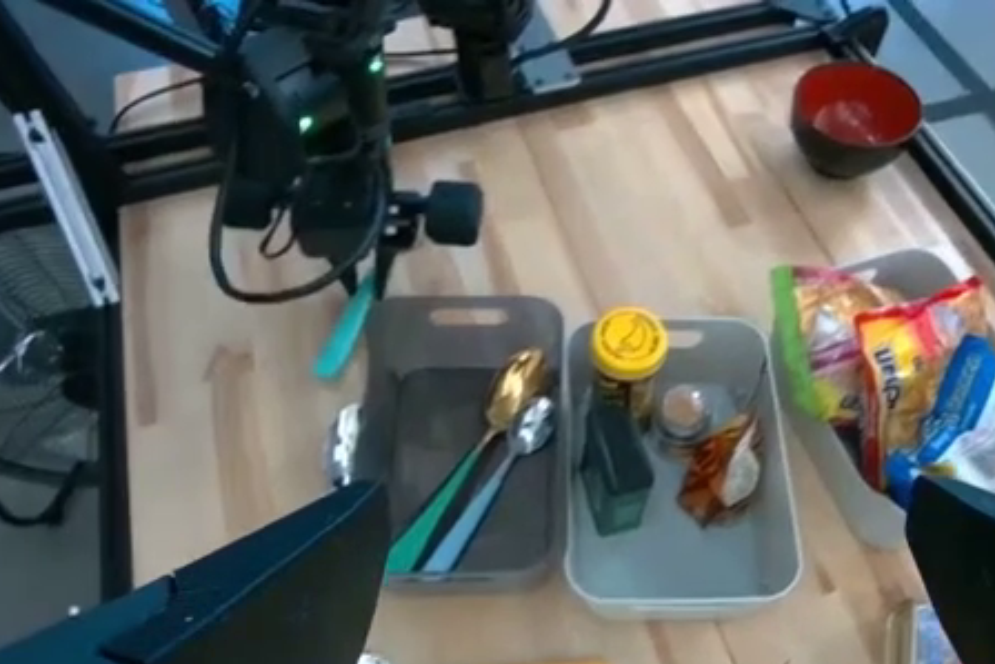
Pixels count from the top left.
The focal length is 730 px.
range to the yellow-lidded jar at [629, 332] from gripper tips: 35 cm
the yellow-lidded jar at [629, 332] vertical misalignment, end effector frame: down by 7 cm
